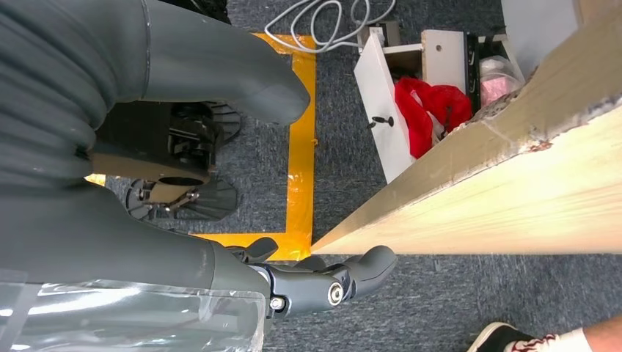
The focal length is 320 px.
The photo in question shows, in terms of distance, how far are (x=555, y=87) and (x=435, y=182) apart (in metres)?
0.05

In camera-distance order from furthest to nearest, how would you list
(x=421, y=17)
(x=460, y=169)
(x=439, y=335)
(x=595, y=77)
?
1. (x=421, y=17)
2. (x=439, y=335)
3. (x=460, y=169)
4. (x=595, y=77)

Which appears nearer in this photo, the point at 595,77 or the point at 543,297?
the point at 595,77

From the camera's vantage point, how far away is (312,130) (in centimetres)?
89.7

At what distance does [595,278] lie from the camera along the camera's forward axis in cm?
84.3

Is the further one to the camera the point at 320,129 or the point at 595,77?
the point at 320,129

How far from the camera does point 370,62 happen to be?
819 mm

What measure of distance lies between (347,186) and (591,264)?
699mm

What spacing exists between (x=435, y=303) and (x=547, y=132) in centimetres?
84.4

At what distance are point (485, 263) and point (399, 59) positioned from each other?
59.3 centimetres

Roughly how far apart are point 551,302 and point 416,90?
0.66 m

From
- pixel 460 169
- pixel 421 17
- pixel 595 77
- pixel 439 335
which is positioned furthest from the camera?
pixel 421 17

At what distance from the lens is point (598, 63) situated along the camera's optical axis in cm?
6.6

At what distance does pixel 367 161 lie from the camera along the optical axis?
2.901 ft

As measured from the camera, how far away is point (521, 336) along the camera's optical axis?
70.9 centimetres

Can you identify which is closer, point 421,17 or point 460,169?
point 460,169

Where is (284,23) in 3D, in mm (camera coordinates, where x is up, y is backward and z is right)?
(492, -988, -82)

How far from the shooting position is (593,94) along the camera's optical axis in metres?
0.07

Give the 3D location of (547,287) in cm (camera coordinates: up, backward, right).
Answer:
(-28.3, -82.8, 62.9)

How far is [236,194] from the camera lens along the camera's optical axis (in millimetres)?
826

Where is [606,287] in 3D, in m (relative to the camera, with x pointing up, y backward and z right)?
(-0.287, -0.840, 0.795)

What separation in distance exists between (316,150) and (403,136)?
250 millimetres

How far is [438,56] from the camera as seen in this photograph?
2.622 feet
